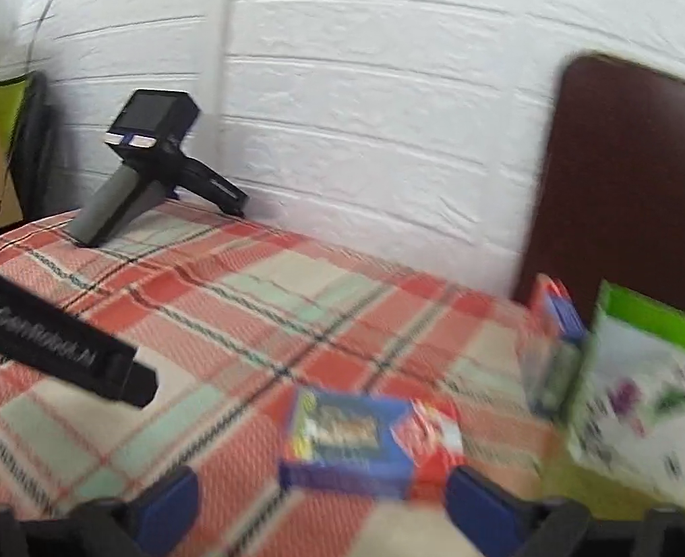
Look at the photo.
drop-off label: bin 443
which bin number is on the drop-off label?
The drop-off label says bin 443.

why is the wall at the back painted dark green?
It isn't dark green, the wall is white.

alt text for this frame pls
Wrist-camera view of a small box on a plaid tablecloth, with other items and a white textured wall behind.

Let me know the depth of the point at 667,413. In centimetres, please.
approximately 22.3 centimeters

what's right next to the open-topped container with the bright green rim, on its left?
A clear-looking container with red and blue items in it is just to its left.

Q: distance between point 3,12 and the point at 667,413 in centimetres?
approximately 96.1 centimeters

